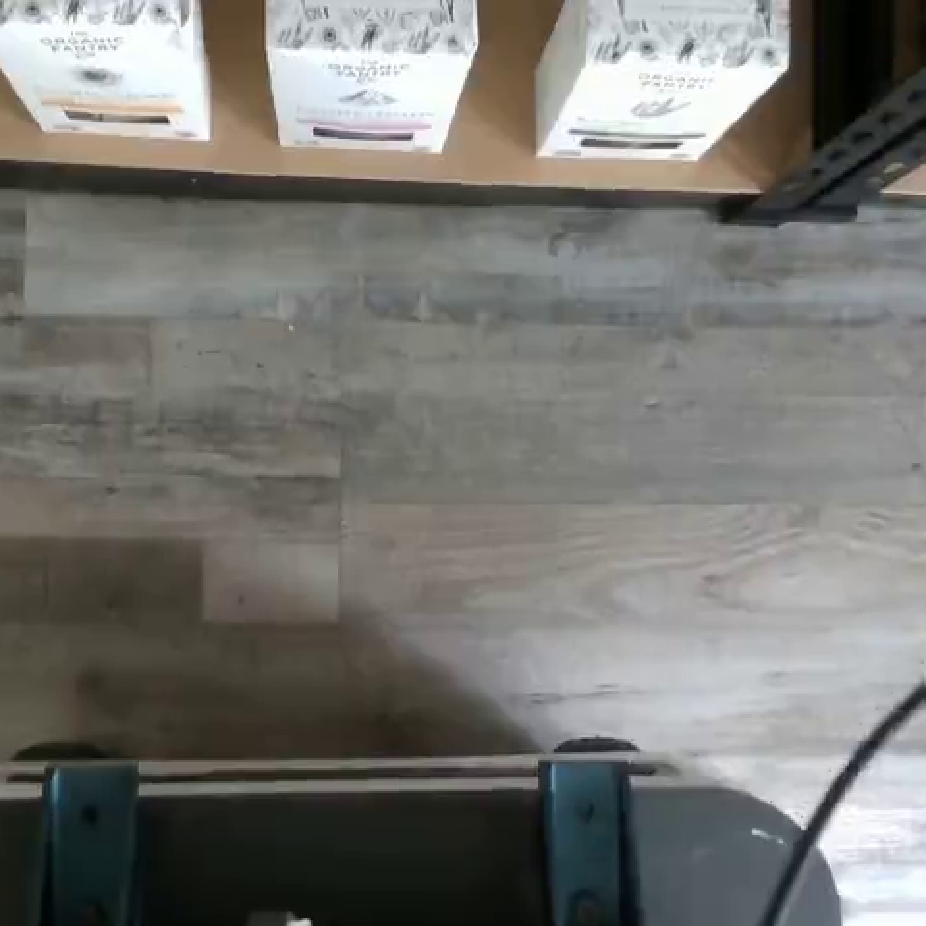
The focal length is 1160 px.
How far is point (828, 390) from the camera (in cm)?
93.8
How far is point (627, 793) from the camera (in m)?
0.561
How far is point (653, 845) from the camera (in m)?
0.576
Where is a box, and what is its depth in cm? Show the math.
Location: (365, 76)
Opposite edges: (271, 76), (465, 76)
Size in pixels = 465 - 271 = 194 px
Real size ≈ 11.8 cm
Depth = focal length × real size / size in pixels = 1160 × 11.8 / 194 = 70.6 cm
